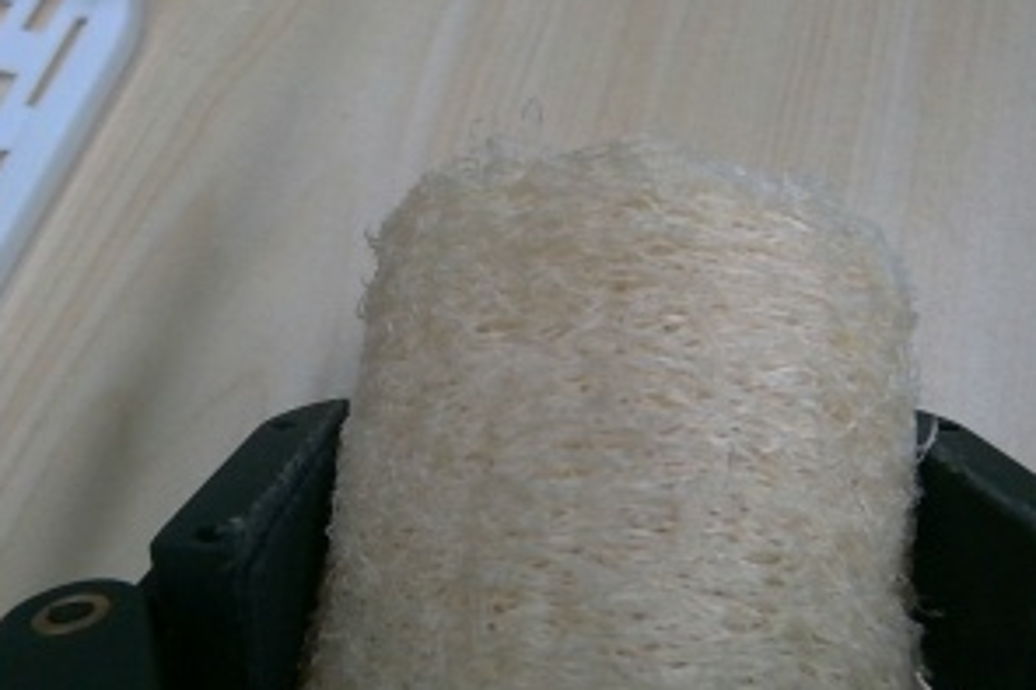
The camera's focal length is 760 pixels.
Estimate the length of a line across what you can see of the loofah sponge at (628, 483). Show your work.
True size ≈ 5.6 cm
Endpoints: (341, 483), (911, 483)
Size in pixels = 911 - 341 = 570 px
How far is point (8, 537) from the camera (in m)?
0.117
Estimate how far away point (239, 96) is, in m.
0.144
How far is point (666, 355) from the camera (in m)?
0.066
